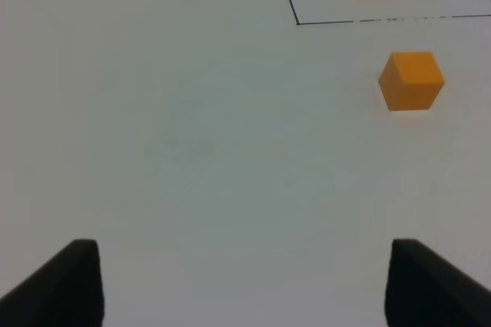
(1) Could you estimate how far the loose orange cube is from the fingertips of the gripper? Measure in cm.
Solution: That's about 37.6 centimetres.
